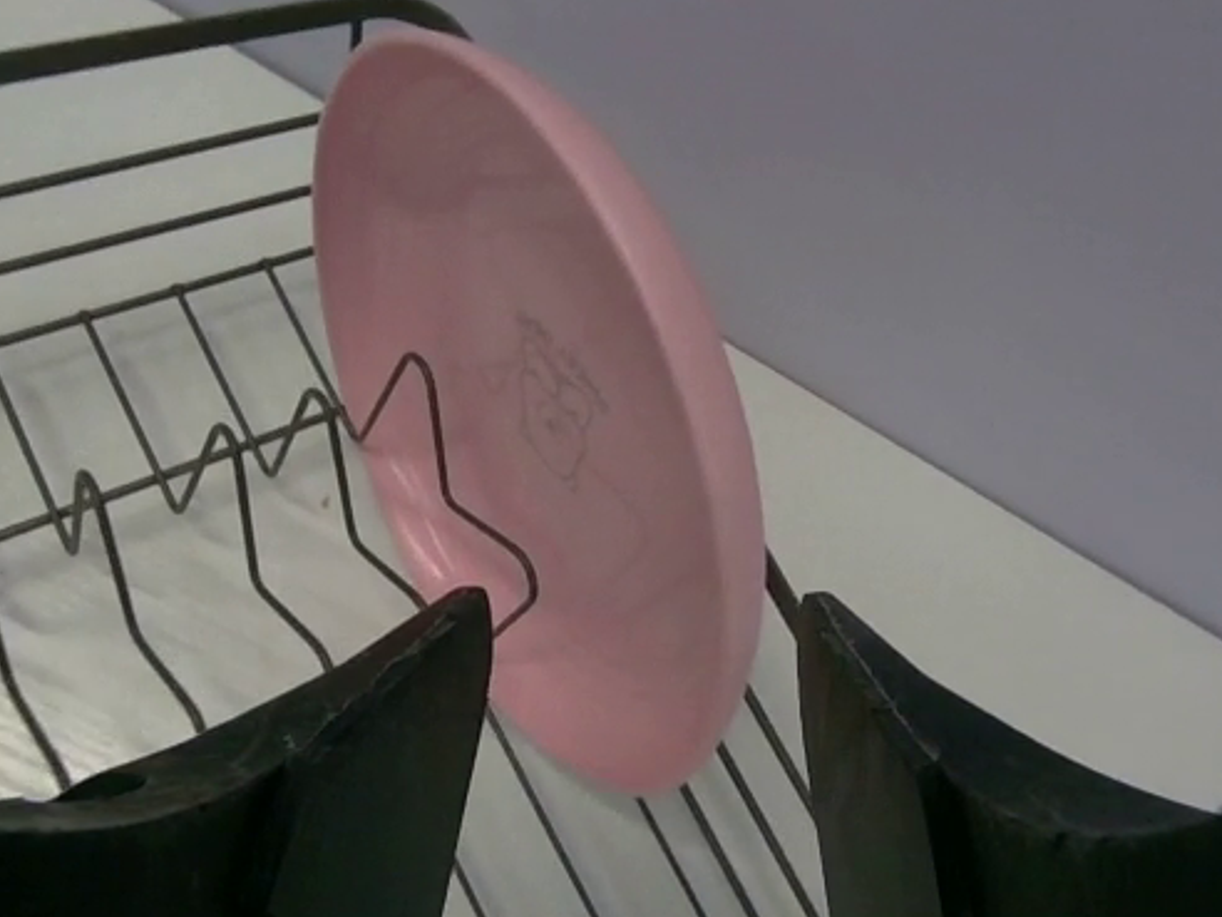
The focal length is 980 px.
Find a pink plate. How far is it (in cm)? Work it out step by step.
Location: (557, 396)
Opposite edges: (398, 32), (687, 778)
Size in pixels = √((687 − 398)² + (778 − 32)²) = 800 px
Actual size ≈ 17.7 cm
Distance = focal length × actual size ÷ size in pixels = 980 × 17.7 ÷ 800 = 21.7 cm
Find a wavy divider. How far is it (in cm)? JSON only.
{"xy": [234, 458], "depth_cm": 33.5}
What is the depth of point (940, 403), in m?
0.403
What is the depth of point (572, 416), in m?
0.236
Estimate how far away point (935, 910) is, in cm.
6.8
